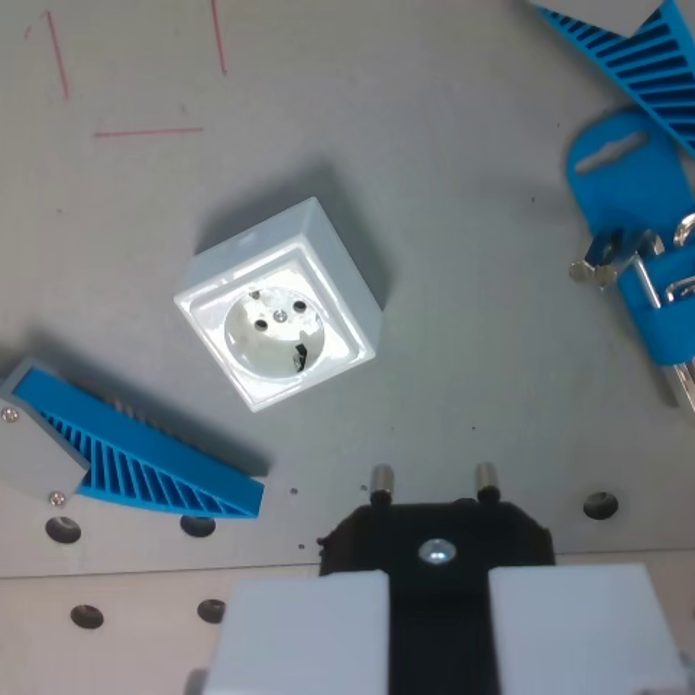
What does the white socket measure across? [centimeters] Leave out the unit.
7
